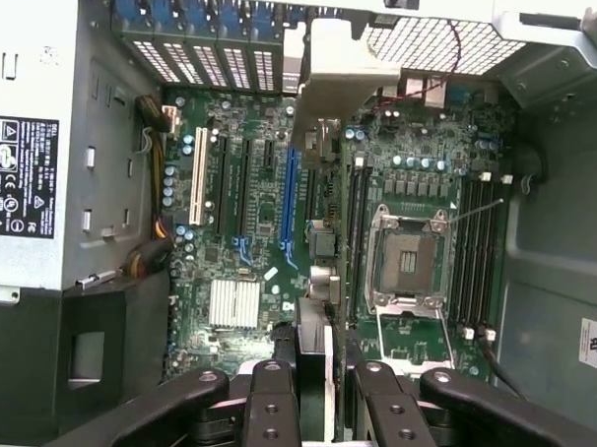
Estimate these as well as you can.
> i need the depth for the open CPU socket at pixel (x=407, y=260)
The distance between the lens and the open CPU socket at pixel (x=407, y=260) is 36.1 cm.
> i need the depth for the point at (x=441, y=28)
The distance between the lens and the point at (x=441, y=28) is 23.5 cm.
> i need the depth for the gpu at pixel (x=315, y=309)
The distance between the lens and the gpu at pixel (x=315, y=309) is 14.4 cm.
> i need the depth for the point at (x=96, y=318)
The distance between the lens and the point at (x=96, y=318) is 22.6 cm.
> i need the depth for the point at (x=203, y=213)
The distance between the lens and the point at (x=203, y=213) is 34.6 cm.
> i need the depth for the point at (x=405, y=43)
The distance between the lens and the point at (x=405, y=43) is 27.3 cm.
